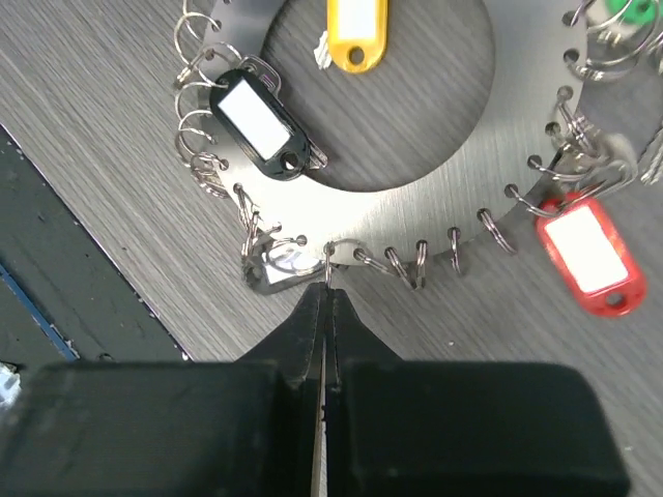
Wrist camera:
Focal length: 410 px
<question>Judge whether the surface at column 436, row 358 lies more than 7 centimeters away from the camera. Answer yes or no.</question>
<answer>Yes</answer>
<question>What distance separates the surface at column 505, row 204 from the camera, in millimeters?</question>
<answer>138 millimeters</answer>
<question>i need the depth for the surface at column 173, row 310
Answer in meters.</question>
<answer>0.20 meters</answer>
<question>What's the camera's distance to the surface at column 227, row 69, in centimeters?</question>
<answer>16 centimeters</answer>
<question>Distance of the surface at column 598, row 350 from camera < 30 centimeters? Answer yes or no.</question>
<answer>Yes</answer>
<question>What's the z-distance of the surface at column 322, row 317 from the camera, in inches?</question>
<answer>4 inches</answer>
